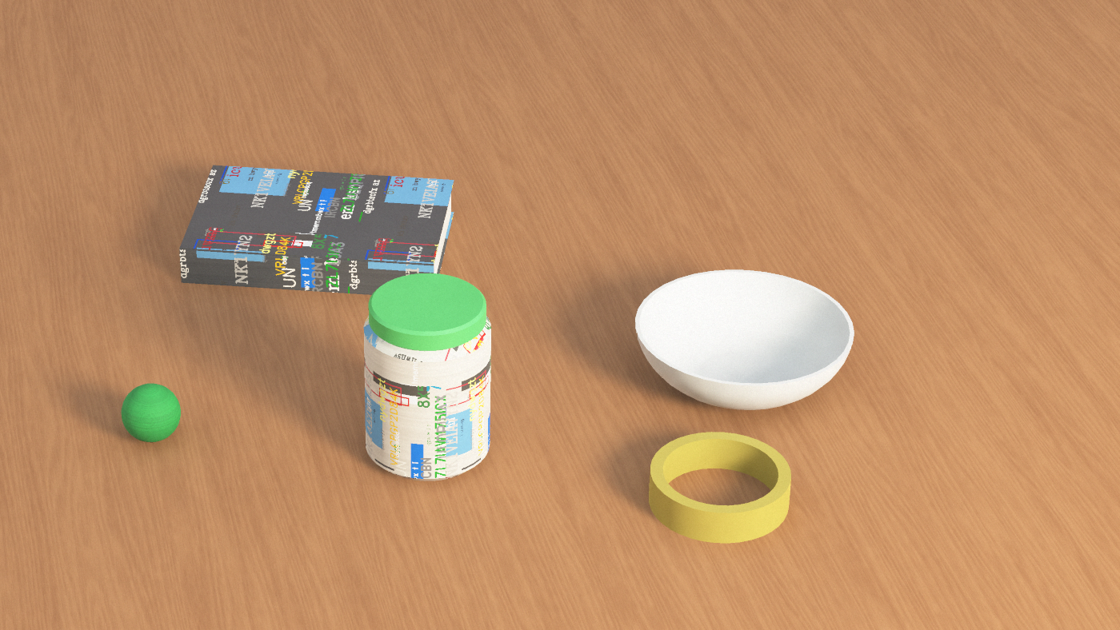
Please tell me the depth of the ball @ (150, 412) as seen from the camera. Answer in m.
1.81 metres
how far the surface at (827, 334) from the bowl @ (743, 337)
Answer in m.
0.06 metres
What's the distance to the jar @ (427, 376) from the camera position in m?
1.75 metres
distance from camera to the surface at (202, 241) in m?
2.00 metres
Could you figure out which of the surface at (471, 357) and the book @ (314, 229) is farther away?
the book @ (314, 229)
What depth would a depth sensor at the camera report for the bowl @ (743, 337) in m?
1.95 metres
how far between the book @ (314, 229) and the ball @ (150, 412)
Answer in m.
0.27 metres
